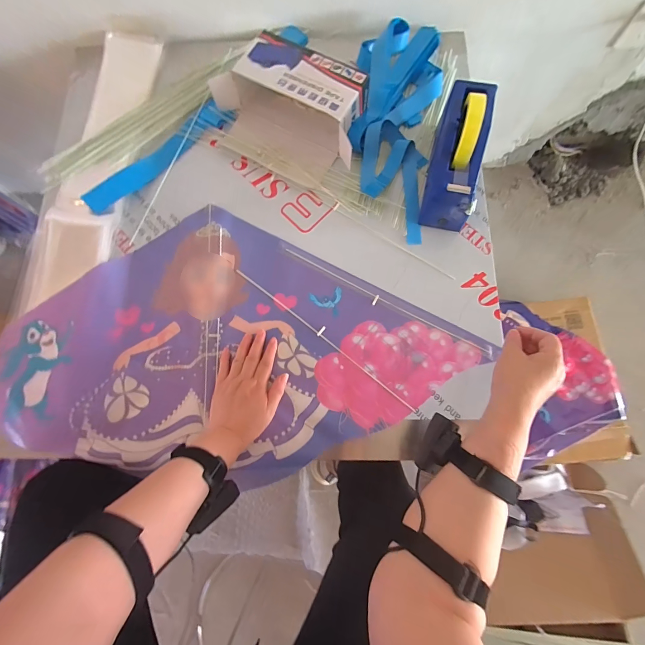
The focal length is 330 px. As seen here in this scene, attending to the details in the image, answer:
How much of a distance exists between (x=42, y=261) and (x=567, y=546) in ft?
4.46

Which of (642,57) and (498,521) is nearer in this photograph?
(498,521)

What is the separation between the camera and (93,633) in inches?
9.22

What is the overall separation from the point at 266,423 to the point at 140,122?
1.915ft

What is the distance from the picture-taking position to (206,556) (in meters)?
0.84

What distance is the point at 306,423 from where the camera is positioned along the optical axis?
1.593 ft

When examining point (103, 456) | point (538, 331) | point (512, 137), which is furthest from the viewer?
point (512, 137)

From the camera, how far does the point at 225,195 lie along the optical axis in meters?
0.58

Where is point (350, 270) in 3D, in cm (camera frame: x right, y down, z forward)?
(4.6, -8.6, 54.3)

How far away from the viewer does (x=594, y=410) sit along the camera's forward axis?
2.483 feet

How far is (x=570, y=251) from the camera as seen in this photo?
0.98m

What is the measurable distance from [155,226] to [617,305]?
1.24 m

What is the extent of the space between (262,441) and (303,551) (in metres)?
0.50

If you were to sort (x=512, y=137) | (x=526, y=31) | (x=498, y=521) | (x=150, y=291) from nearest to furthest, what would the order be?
(x=498, y=521)
(x=150, y=291)
(x=526, y=31)
(x=512, y=137)

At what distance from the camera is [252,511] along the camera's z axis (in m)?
0.85

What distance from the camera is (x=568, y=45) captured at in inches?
27.27

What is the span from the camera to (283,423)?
19.13 inches

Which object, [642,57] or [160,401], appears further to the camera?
[642,57]

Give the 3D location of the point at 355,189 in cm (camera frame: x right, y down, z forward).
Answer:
(5.8, -23.1, 56.5)

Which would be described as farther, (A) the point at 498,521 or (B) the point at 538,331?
(B) the point at 538,331

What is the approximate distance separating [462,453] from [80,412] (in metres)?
0.53

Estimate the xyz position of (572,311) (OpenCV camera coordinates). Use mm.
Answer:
(622, -28, 810)

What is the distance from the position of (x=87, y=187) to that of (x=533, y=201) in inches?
46.16
